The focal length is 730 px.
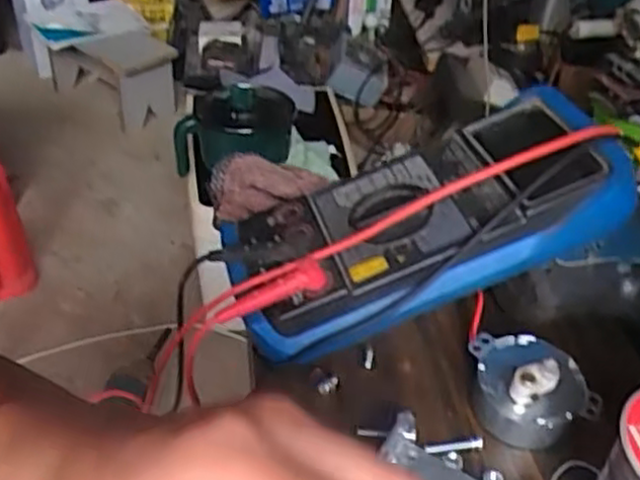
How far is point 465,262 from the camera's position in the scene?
331 mm

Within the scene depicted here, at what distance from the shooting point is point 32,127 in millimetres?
1826

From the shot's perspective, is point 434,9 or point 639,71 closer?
point 639,71

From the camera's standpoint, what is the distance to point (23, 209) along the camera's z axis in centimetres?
170.0

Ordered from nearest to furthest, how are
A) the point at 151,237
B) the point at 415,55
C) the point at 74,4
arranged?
1. the point at 151,237
2. the point at 415,55
3. the point at 74,4

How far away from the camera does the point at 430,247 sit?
33.9 cm

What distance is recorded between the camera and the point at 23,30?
2384mm

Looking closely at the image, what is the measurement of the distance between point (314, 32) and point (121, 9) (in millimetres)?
613

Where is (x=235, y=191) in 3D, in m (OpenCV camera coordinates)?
(-0.051, -0.029, 0.434)

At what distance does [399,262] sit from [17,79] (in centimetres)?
210.0

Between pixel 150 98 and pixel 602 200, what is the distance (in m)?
1.848

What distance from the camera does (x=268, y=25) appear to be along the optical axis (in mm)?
2314

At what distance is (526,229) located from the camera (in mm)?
333

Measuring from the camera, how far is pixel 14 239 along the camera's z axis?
145.5cm

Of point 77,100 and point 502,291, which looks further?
point 77,100

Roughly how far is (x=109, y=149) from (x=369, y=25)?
81.1 centimetres

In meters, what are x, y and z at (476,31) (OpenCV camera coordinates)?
(0.377, -0.501, 1.757)

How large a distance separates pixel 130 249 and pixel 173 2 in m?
1.091

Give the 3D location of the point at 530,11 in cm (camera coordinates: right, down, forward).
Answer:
(46.0, -50.0, 159.7)

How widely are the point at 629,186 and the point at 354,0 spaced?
1.937 metres

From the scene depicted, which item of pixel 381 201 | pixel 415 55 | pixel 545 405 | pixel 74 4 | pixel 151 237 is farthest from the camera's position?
pixel 74 4

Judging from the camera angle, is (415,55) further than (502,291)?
Yes

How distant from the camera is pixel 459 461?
320 millimetres
